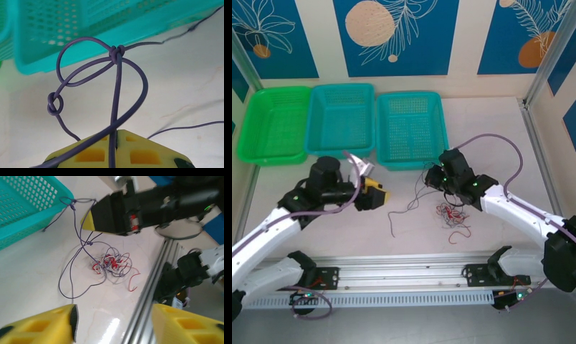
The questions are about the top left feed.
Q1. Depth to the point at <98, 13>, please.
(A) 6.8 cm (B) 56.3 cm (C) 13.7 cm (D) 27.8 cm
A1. (D)

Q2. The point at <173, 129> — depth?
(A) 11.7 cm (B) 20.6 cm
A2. (B)

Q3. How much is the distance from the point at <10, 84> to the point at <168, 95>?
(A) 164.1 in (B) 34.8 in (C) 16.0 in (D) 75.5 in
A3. (C)

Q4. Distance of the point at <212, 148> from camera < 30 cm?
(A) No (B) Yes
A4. (B)

